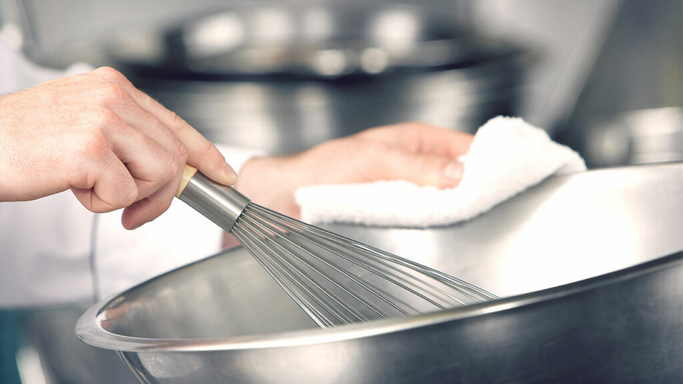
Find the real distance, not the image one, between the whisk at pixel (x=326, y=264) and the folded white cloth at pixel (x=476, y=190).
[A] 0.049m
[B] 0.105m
[B]
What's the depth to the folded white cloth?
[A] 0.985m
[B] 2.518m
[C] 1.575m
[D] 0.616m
[D]
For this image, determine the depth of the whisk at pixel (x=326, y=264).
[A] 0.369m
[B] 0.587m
[B]
